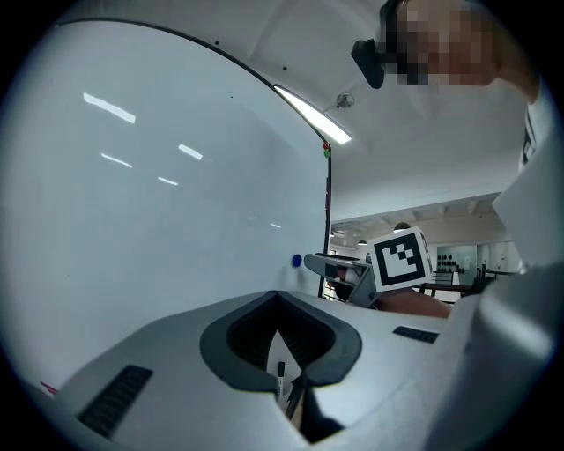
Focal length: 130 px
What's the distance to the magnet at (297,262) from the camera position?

12 in

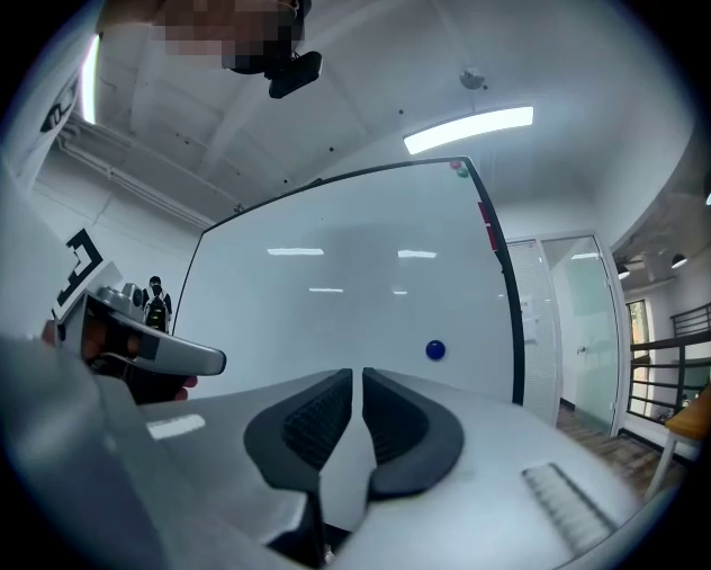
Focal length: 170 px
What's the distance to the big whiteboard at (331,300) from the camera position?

13 in

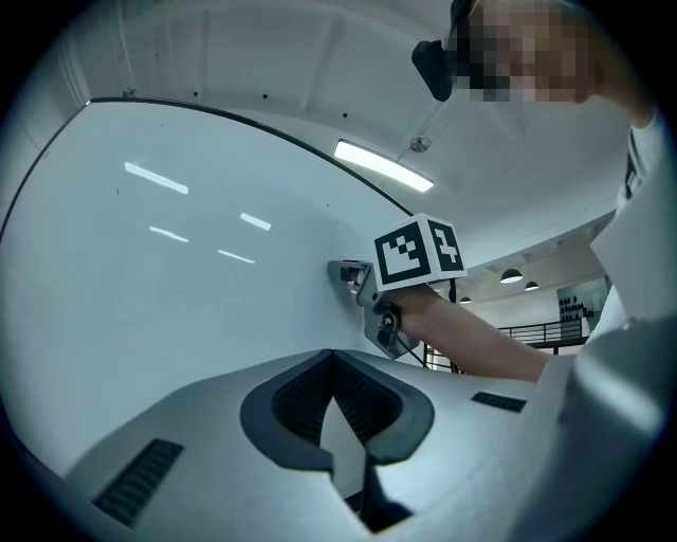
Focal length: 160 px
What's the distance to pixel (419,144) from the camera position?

45 in

